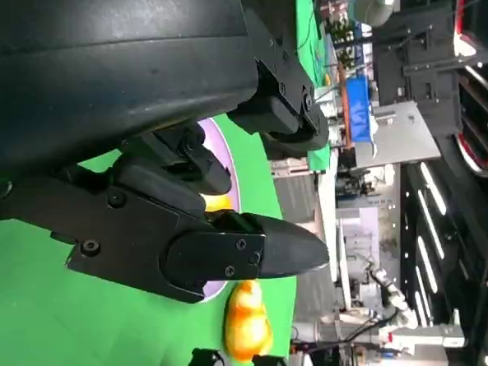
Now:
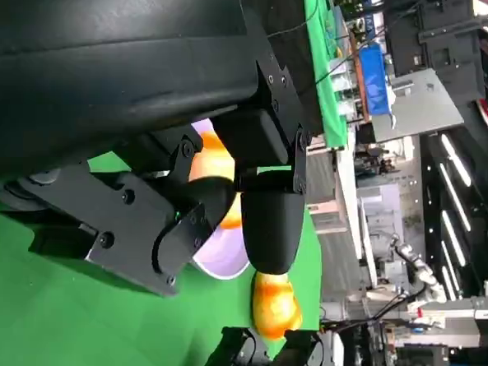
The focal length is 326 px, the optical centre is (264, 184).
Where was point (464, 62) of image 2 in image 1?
[444, 98]
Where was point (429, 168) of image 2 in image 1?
[407, 194]
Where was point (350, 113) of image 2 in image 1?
[333, 139]
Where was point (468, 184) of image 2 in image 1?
[443, 213]
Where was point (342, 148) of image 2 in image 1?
[324, 172]
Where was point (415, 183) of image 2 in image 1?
[394, 208]
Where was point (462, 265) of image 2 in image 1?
[435, 291]
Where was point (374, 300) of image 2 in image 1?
[347, 323]
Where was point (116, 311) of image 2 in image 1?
[93, 329]
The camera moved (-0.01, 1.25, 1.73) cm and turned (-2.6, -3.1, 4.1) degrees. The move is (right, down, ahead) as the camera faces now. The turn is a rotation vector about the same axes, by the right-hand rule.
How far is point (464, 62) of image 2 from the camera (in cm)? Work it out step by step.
Same point in image 1: (444, 98)
Lens distortion: small
With the camera's turn undone = (444, 98) rotated by (2.6, 3.1, -4.1) degrees = (463, 65)
Parallax in y = 65 - 62 = 3 px, too small to triangulate
Estimated depth ≈ 213.1 cm
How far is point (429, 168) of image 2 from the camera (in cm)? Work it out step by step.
Same point in image 1: (407, 194)
Lens distortion: small
With the camera's turn undone = (407, 194) rotated by (2.6, 3.1, -4.1) degrees = (428, 168)
Parallax in x = 428 - 429 = -1 px, too small to triangulate
Estimated depth ≈ 493.0 cm
